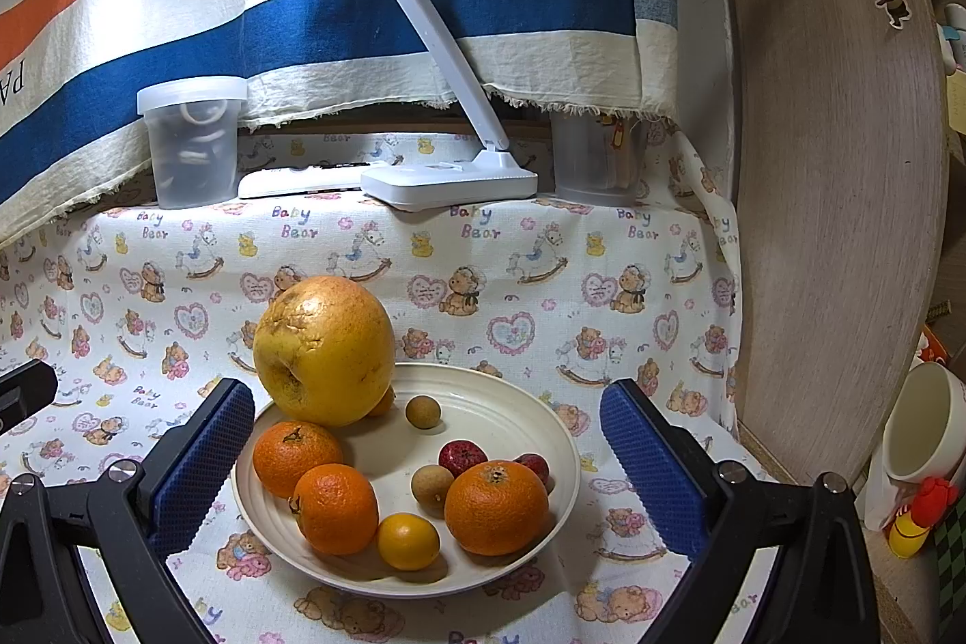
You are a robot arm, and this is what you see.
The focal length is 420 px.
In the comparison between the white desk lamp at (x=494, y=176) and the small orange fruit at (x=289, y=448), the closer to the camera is the small orange fruit.
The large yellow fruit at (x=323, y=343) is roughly 8 centimetres across.
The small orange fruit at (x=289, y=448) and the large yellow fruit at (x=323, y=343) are 6 centimetres apart.
